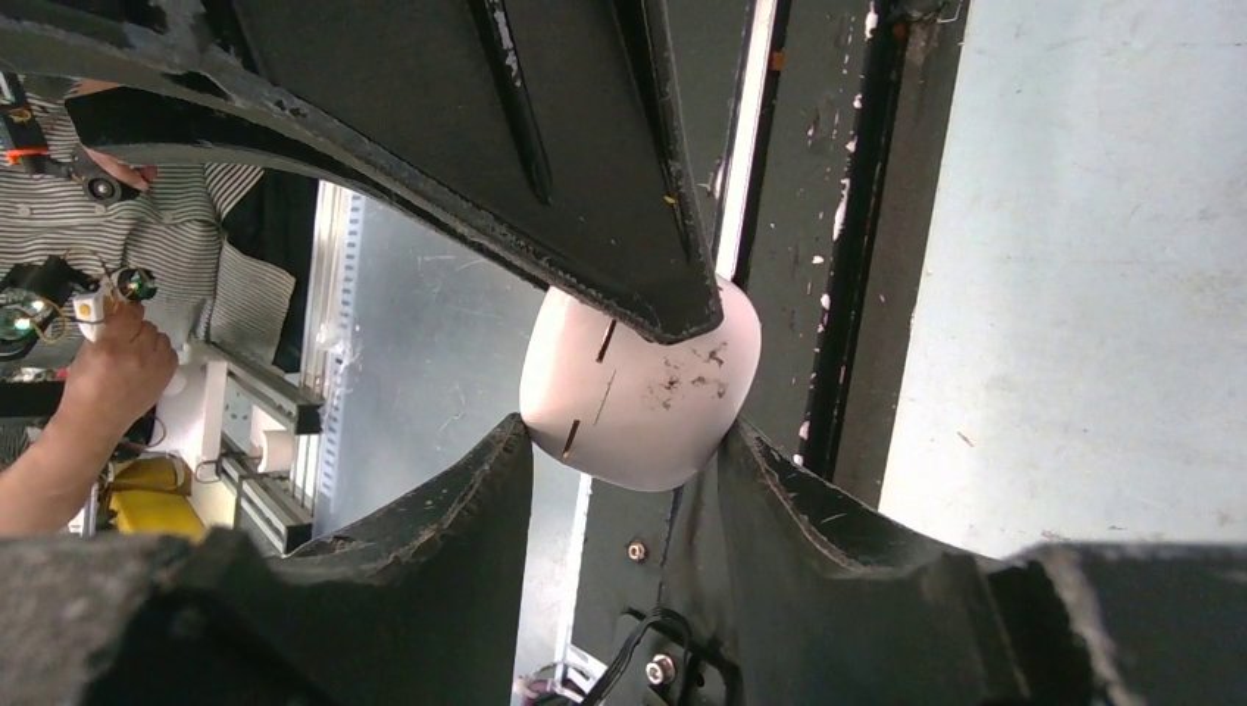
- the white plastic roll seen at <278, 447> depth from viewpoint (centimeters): 68.7
